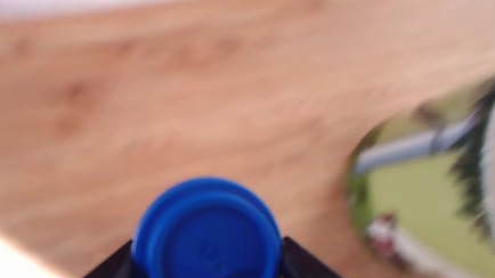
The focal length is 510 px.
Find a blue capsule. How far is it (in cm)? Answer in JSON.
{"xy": [207, 256], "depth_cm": 11.3}
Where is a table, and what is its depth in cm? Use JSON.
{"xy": [160, 103], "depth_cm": 20.6}
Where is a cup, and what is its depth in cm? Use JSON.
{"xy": [462, 199], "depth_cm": 16.0}
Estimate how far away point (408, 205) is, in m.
0.187
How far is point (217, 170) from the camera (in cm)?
21.0
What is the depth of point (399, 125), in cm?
20.5
